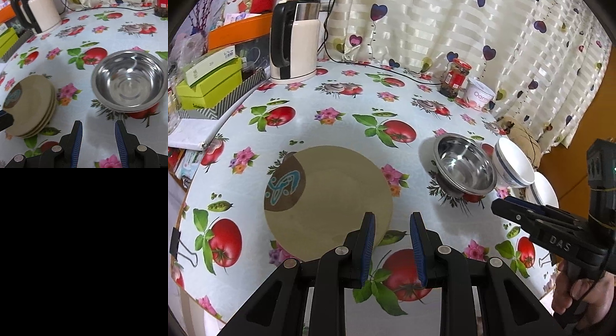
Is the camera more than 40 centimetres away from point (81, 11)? Yes
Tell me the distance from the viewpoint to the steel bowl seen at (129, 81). 23.2 centimetres
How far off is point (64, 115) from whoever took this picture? 23.8 centimetres
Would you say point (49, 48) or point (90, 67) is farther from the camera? Point (49, 48)
